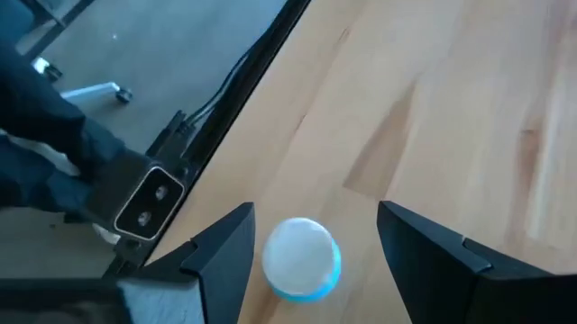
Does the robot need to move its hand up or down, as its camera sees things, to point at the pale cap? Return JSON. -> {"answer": "down"}
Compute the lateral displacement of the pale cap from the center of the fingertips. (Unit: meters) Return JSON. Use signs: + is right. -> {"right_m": -0.008}
